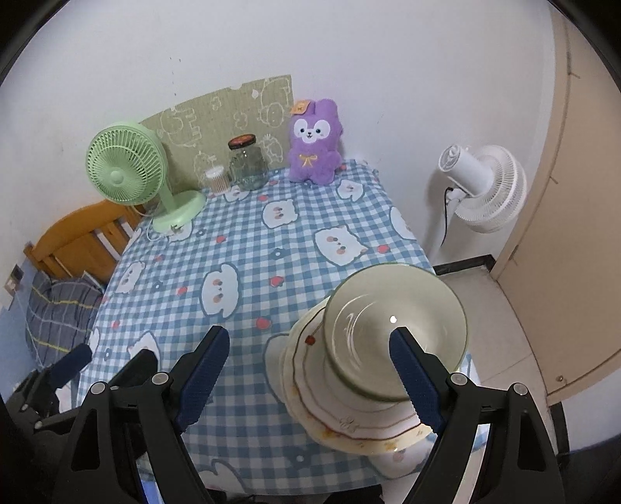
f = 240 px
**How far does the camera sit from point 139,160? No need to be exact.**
14 inches

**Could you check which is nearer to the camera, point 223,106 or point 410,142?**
point 223,106

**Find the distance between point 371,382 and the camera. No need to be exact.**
6 inches

